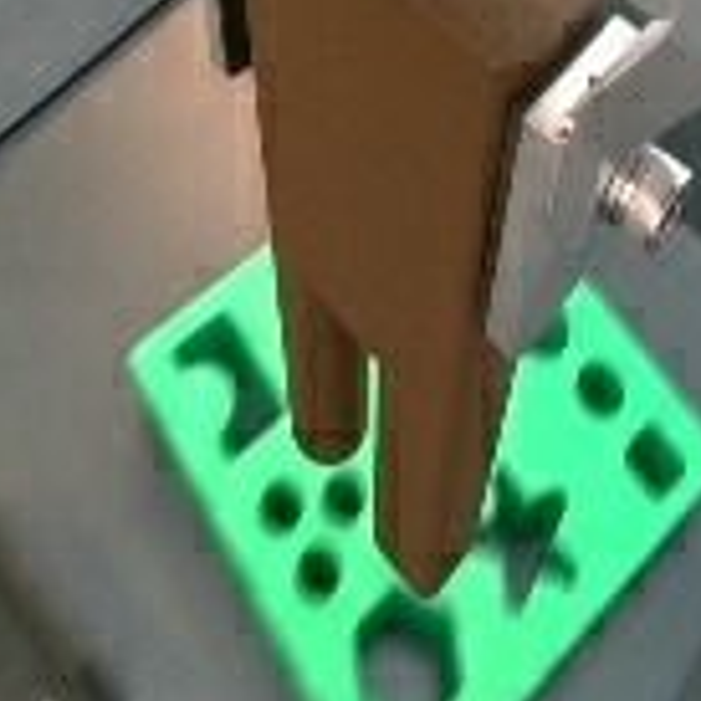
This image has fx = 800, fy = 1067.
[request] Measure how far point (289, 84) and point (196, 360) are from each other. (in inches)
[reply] 12.9in
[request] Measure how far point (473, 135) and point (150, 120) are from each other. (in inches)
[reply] 19.3in
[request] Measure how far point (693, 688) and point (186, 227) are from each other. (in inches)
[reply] 14.3in
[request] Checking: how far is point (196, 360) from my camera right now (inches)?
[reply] 18.0in
